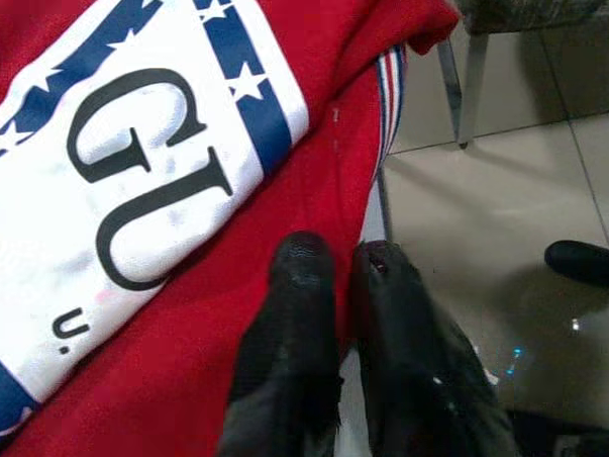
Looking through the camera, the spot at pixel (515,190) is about 77 centimeters away.
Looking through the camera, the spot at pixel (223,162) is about 11 centimeters away.
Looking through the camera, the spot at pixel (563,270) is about 69 centimeters away.
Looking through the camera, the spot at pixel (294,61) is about 11 centimeters away.
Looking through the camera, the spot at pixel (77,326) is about 10 centimeters away.
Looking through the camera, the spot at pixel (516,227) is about 75 centimeters away.
